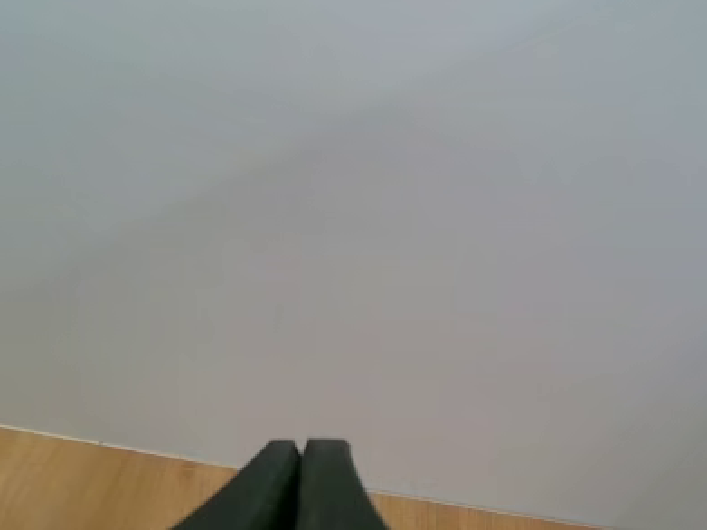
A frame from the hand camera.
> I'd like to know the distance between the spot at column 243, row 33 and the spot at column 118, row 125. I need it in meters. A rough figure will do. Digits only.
0.10
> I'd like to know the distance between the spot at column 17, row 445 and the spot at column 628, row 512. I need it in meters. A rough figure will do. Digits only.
0.47
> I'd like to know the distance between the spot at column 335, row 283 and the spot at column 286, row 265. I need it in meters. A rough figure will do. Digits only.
0.03
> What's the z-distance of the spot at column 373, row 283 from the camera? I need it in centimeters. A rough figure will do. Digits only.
47
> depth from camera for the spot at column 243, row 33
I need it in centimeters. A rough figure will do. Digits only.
40
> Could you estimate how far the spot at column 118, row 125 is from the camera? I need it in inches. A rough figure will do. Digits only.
17
